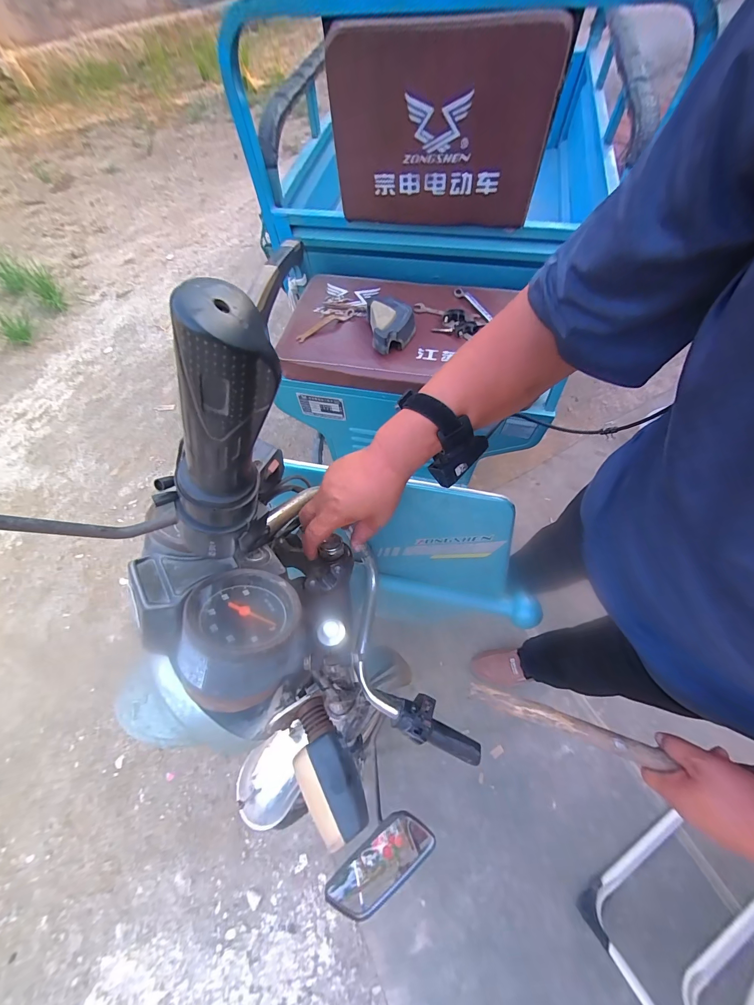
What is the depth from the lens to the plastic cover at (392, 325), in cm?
77.6
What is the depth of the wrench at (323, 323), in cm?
81.6
